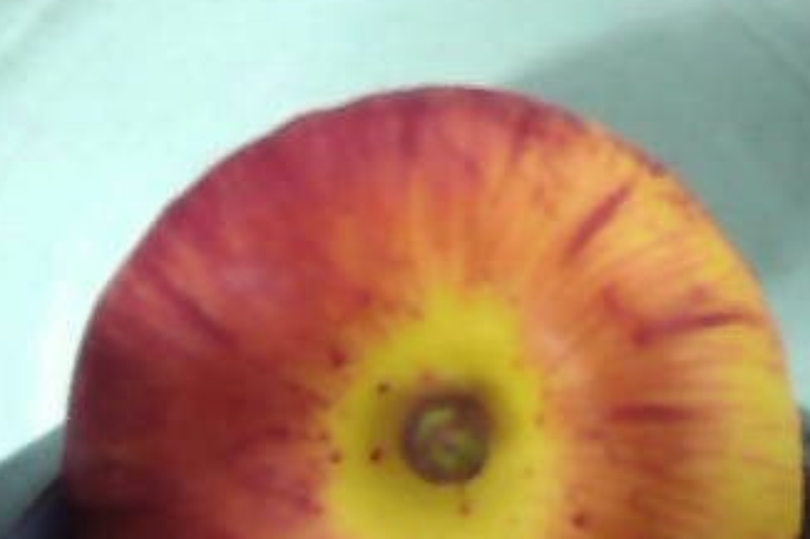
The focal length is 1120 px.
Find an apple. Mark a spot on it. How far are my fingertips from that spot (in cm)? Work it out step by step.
Where the fingertips would meet: pixel (443, 413), depth ≈ 13.4 cm
Apple: pixel (433, 423), depth ≈ 8.7 cm
Forward = object depth - fingertip depth = 8.7 - 13.4 = -4.7 cm
Right of the fingertips ≈ -0.1 cm
Down from the fingertips ≈ -0.8 cm
Straight-line distance = sqrt(forward^2 + right^2 + down^2) = sqrt((-4.7)^2 + (-0.1)^2 + (-0.8)^2) = 4.8 cm
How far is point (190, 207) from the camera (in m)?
0.09
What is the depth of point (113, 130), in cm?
16.3
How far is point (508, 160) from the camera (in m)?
0.09
